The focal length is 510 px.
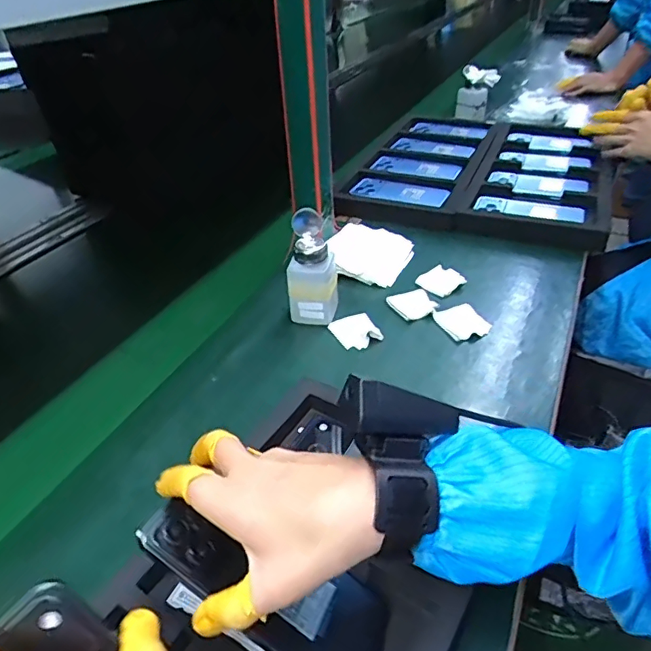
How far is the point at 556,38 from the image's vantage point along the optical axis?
5.364 ft

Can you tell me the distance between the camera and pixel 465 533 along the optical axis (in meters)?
0.279

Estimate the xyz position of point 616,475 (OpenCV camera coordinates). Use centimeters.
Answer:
(18.3, 9.4, 32.1)

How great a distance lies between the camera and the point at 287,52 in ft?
1.922

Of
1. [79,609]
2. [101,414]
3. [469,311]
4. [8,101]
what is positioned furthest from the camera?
[8,101]

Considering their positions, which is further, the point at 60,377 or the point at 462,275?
the point at 60,377

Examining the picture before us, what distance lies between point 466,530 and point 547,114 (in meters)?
1.087

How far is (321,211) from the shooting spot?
28.08 inches

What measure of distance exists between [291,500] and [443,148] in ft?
2.837

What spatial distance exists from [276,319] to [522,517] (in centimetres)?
42.2

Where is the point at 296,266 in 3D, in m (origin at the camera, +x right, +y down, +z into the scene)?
(-0.033, -0.067, 0.588)

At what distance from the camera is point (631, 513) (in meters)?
0.313

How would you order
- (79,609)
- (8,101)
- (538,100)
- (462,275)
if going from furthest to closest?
(8,101) → (538,100) → (462,275) → (79,609)

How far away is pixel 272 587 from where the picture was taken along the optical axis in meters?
0.273

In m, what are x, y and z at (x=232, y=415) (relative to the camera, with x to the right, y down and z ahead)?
(-0.096, 0.092, 0.525)

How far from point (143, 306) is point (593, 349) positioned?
36.56 inches

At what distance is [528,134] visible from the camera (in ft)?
3.367

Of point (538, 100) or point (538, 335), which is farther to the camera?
point (538, 100)

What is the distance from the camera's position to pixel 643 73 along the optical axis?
47.23 inches

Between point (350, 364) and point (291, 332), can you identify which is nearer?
point (350, 364)

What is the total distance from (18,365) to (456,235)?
1.014 m

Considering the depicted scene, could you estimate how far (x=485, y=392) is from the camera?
20.79 inches

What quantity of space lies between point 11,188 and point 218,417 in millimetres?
1339
